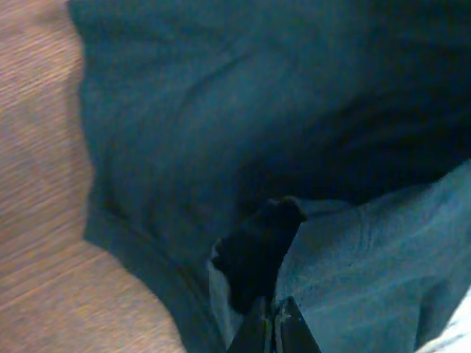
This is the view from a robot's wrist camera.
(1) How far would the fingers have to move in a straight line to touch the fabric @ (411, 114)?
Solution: 17.2 centimeters from the fingertips.
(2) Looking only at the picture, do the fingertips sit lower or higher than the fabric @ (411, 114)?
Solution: The fingertips are lower in the picture.
